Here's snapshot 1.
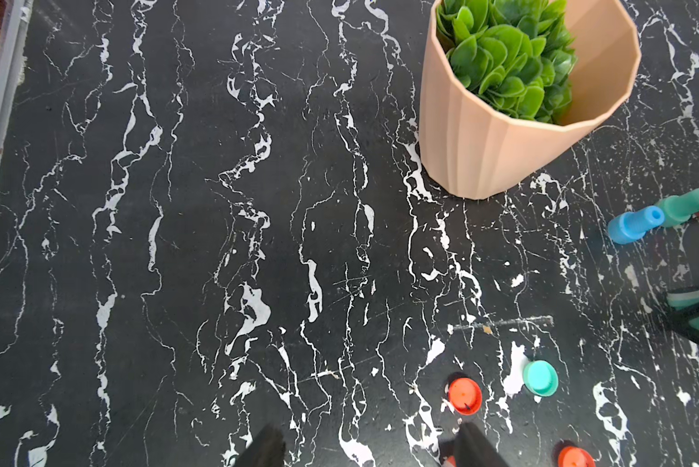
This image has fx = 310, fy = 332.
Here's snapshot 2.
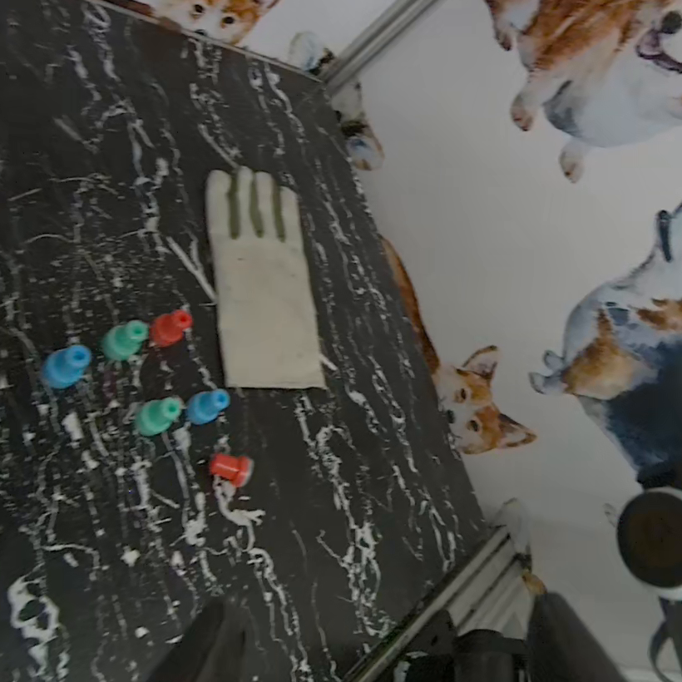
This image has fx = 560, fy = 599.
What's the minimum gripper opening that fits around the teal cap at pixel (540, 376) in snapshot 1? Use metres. Something like 0.030 m.
